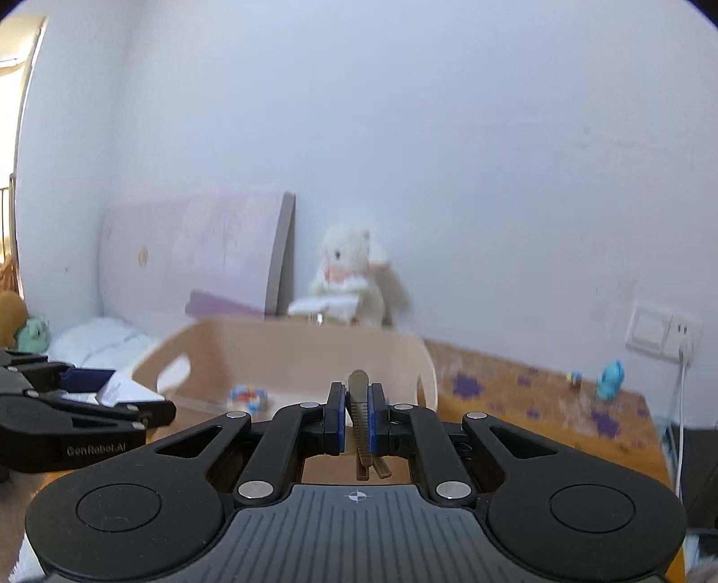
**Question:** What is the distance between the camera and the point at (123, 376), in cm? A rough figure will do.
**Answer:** 20 cm

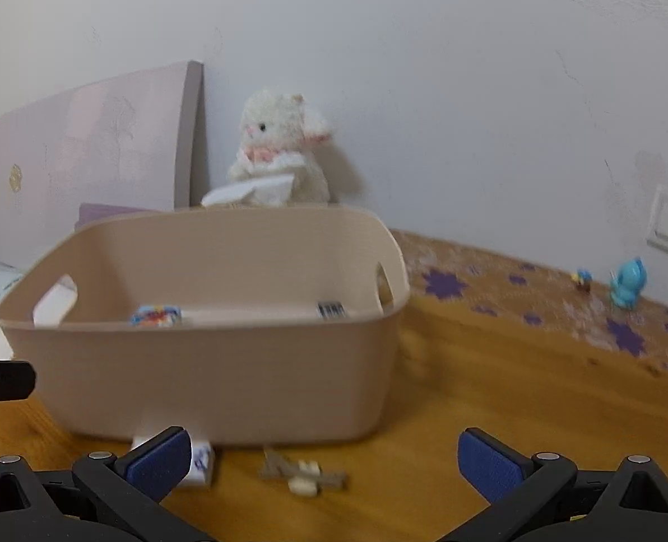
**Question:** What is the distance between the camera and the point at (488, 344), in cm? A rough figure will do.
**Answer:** 41 cm

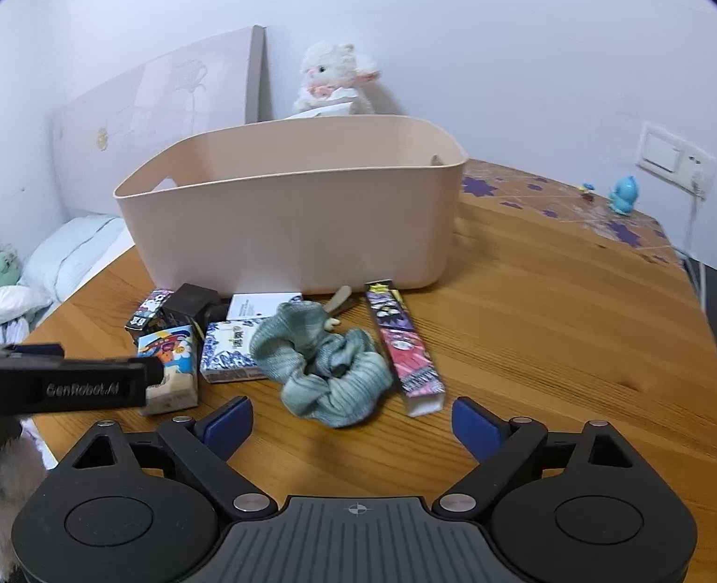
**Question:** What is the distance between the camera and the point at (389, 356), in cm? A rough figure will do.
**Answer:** 23 cm

